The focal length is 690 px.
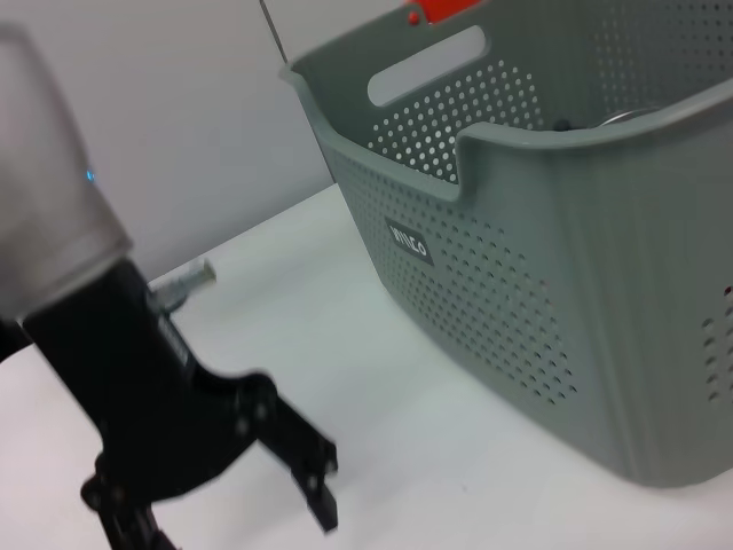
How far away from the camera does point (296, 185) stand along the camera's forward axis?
811 millimetres

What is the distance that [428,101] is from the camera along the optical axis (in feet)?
1.870

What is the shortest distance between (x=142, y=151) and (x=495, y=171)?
1.814ft

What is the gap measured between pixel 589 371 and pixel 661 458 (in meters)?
0.056

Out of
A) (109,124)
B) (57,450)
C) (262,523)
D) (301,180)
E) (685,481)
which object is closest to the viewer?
(685,481)

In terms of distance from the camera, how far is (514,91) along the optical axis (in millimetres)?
591

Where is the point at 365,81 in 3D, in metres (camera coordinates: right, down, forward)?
(-0.006, -0.153, 0.539)

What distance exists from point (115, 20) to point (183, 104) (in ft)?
0.329

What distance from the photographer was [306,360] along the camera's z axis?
523 millimetres

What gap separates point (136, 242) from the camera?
0.766 metres

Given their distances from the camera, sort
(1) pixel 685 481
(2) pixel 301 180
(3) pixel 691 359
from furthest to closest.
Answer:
(2) pixel 301 180 → (1) pixel 685 481 → (3) pixel 691 359

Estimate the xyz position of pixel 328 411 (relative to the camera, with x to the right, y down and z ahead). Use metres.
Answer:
(-0.030, 0.089, 0.464)

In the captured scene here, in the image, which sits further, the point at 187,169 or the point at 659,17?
the point at 187,169

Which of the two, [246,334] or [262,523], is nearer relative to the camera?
[262,523]

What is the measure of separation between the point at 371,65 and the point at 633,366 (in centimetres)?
34.1

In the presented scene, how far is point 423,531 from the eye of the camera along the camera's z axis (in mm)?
358

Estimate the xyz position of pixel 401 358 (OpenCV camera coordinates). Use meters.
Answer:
(0.020, 0.055, 0.484)

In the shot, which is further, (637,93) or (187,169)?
(187,169)

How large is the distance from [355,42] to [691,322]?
13.78 inches

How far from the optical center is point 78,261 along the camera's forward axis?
0.277m

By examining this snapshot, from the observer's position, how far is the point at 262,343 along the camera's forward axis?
56.6cm

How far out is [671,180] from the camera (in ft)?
0.761
